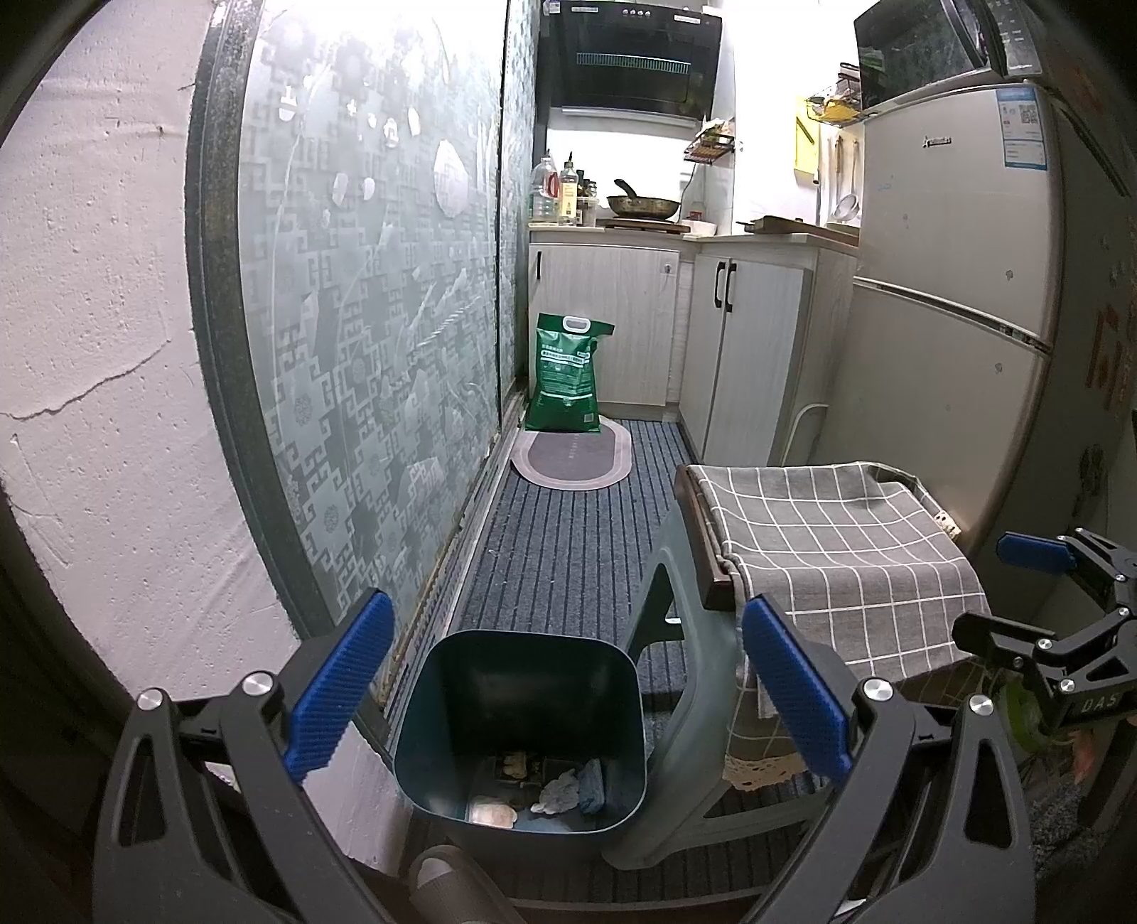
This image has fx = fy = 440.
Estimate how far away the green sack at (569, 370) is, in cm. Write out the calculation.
True size ≈ 41.7 cm
Edges: (563, 430), (576, 317)
Apparent size = √((576 - 563)² + (430 - 317)²) = 114 px
Depth = focal length × true size / apparent size = 440 × 41.7 / 114 = 160.9 cm
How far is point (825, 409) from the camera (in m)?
0.689
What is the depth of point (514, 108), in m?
1.075
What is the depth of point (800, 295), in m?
0.633
